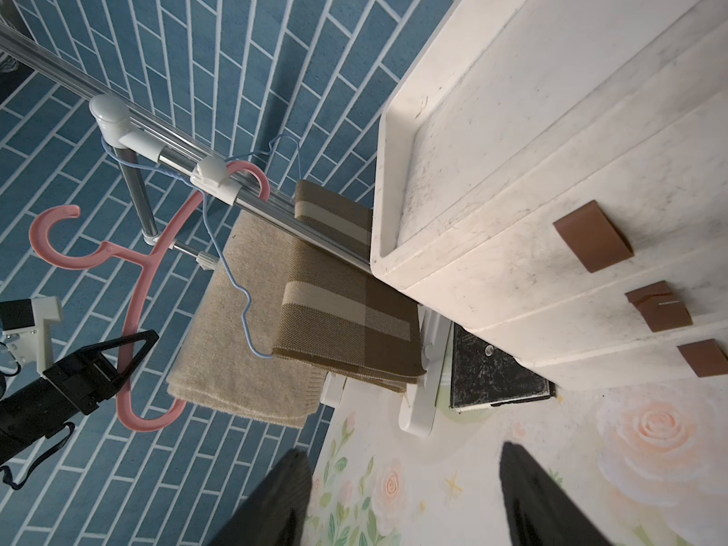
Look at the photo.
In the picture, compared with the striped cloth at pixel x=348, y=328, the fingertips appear lower.
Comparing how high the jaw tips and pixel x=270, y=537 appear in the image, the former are higher.
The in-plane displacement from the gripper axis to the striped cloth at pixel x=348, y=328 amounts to 2.9 inches left and 6.7 inches down.
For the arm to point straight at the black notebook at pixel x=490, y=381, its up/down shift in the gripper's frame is 7.7 inches down.
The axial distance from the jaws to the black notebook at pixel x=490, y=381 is 9.4 inches.
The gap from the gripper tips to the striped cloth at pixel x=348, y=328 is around 14.3 inches.
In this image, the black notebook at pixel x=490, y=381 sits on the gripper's right.
